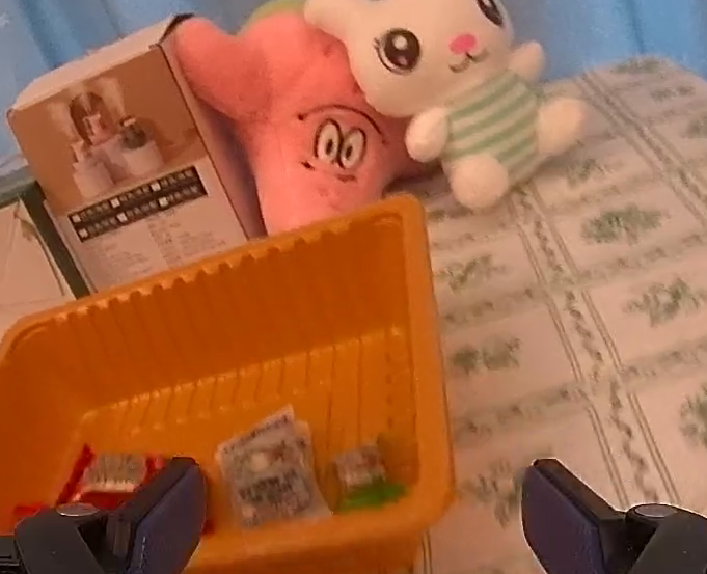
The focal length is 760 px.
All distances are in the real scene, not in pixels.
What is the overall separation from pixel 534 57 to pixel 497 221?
0.401 feet

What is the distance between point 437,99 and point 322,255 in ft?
0.50

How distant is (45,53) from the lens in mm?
872

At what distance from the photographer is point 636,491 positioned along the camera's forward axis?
0.952 feet

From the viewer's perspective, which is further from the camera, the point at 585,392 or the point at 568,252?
the point at 568,252

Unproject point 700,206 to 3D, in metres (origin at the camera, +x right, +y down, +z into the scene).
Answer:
(0.207, -0.049, 0.432)

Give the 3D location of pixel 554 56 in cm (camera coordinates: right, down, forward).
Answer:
(18.7, -21.5, 68.7)

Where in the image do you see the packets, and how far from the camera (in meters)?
(272, 473), 0.344 meters

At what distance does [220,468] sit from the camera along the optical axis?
38.7cm

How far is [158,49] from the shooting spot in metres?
0.51

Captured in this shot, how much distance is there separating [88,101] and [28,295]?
6.38 inches

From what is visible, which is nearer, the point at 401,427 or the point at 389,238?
the point at 401,427

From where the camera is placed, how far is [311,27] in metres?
0.55

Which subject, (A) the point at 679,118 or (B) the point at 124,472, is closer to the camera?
(B) the point at 124,472

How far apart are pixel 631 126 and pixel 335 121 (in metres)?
0.22

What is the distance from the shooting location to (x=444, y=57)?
1.604 ft

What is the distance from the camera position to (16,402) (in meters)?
0.43

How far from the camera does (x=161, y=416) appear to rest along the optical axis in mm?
448
